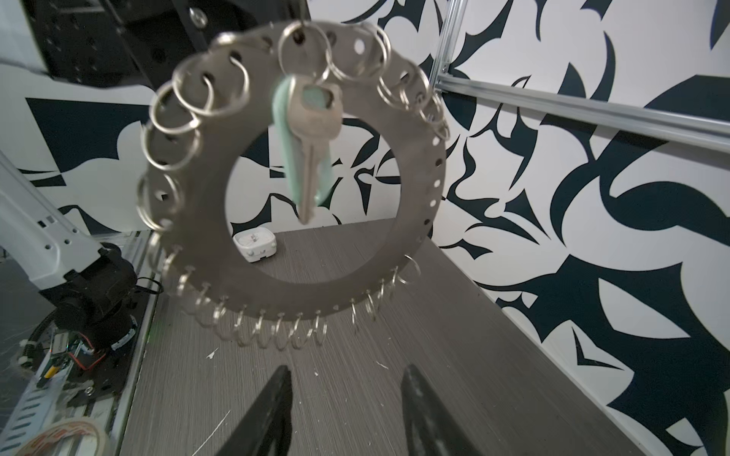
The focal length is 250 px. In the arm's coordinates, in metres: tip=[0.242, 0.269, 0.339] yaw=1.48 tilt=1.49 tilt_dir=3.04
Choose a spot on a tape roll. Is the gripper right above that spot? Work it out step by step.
Tape roll: pixel (74, 426)
Spot straight below the gripper: below the picture
Error right in the picture: about -0.299 m
Error up in the picture: about 0.101 m
Picture right, in the arm's axes = (cos(yaw), sin(yaw)) = (cos(1.48), sin(1.48)) = (0.091, 0.996)
Picture up, in the arm's axes = (-sin(yaw), cos(yaw)) = (-0.996, 0.091)
Move = error right * picture right + error up * picture up = -0.299 * (0.091, 0.996) + 0.101 * (-0.996, 0.091) = (-0.128, -0.289) m
Target = tip + move = (0.242, 0.269) + (-0.128, -0.289) = (0.114, -0.020) m
Length of the move = sqrt((-0.128)^2 + (-0.289)^2) = 0.316 m
Lined up (within 0.02 m)? 0.316 >= 0.02, so no
